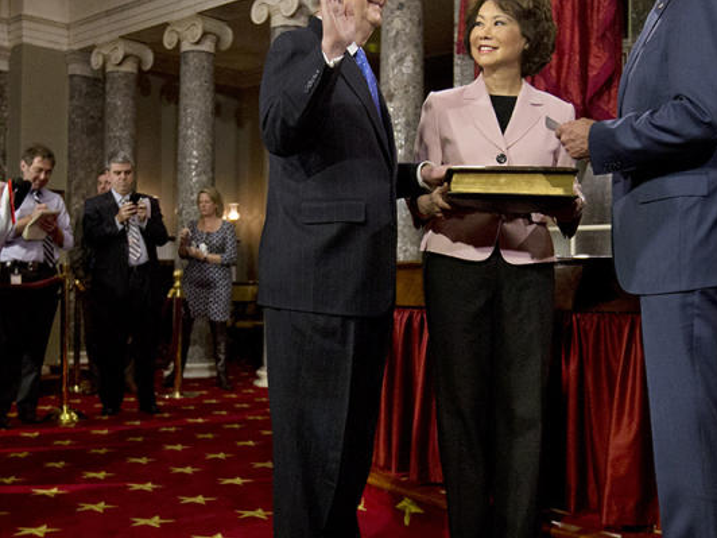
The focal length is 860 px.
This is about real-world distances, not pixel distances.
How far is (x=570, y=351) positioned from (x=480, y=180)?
95 centimetres

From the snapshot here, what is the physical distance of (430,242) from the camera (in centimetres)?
242

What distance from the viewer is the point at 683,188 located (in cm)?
182

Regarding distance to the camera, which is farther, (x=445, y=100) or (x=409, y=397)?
(x=409, y=397)

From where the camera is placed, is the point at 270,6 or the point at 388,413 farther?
the point at 270,6

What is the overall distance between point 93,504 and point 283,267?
1.79 metres

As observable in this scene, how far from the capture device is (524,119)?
2436 millimetres

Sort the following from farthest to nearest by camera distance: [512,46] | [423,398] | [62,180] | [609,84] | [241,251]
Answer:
1. [241,251]
2. [62,180]
3. [609,84]
4. [423,398]
5. [512,46]

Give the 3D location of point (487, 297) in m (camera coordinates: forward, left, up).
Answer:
(2.35, -0.34, -0.08)

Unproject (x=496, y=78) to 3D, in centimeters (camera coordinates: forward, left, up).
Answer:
(249, -39, 54)

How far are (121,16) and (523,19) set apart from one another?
801cm

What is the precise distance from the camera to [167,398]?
21.6 feet

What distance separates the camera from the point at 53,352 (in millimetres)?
9336

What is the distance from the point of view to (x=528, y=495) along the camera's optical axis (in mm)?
2337

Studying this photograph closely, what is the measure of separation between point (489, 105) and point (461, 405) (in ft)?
2.73

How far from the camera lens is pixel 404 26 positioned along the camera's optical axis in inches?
276

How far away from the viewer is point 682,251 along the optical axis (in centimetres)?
181

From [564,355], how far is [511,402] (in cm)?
52

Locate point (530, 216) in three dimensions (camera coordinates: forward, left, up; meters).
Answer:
(2.40, -0.46, 0.14)

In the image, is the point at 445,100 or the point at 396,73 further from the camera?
the point at 396,73

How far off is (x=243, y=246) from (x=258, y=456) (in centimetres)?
874

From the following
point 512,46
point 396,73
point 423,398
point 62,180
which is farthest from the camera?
point 62,180

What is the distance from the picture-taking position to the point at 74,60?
10220 millimetres
